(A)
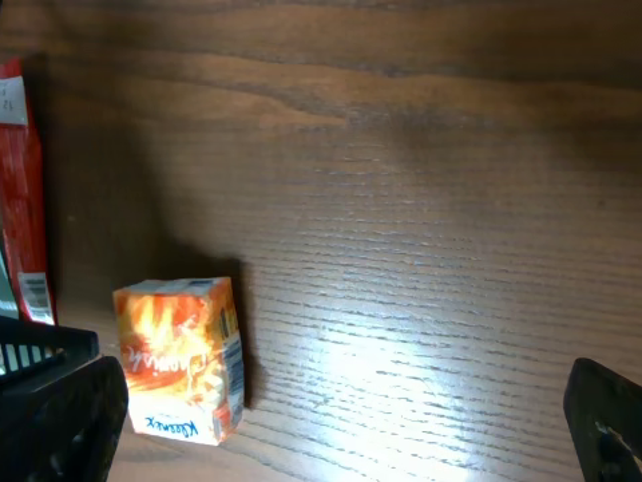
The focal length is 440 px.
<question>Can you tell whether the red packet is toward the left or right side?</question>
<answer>left</answer>
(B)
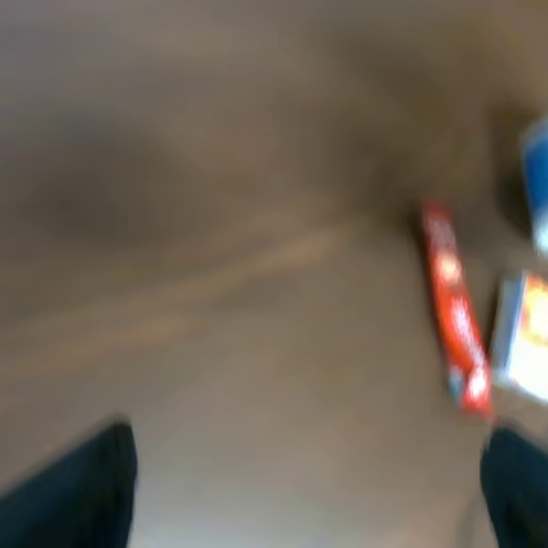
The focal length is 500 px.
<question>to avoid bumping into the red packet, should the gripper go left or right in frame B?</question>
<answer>left</answer>
